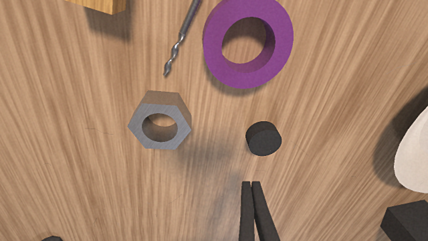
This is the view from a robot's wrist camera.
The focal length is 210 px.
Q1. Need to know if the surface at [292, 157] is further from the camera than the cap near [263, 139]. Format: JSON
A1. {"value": true}

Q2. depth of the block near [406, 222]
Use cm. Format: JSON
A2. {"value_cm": 24.8}

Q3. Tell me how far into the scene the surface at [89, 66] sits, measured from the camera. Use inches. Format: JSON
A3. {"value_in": 5.5}

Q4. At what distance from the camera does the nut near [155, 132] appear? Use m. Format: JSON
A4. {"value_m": 0.161}

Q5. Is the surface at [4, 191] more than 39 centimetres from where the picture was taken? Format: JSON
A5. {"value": false}

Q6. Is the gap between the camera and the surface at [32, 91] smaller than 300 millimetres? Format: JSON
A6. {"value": true}

